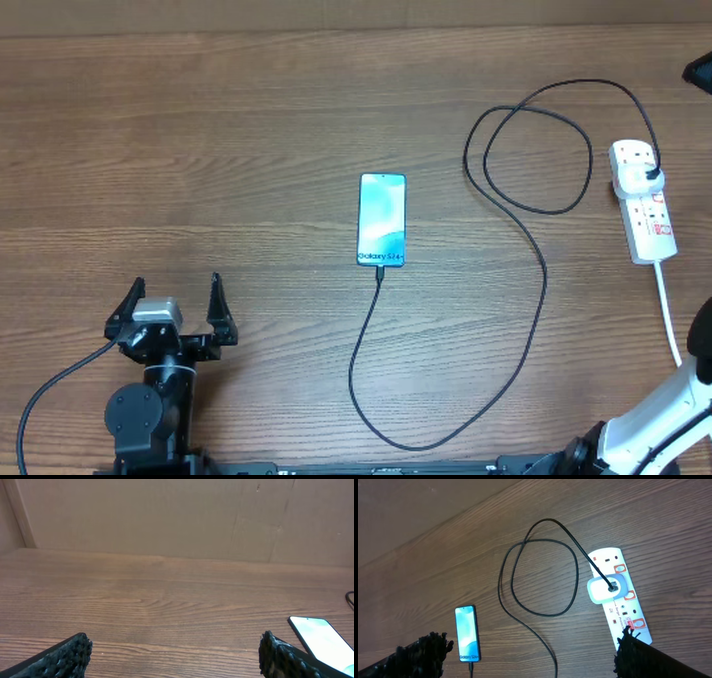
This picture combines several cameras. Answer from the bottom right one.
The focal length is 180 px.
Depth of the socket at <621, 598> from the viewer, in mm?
About 349mm.
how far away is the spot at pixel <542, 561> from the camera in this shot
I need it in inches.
About 17.8in.
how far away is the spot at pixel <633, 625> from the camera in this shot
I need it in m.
About 0.337m.
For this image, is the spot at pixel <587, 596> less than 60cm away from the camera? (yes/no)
Yes.
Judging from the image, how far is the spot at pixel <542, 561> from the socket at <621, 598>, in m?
About 0.199m.
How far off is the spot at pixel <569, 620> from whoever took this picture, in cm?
About 41.4cm.
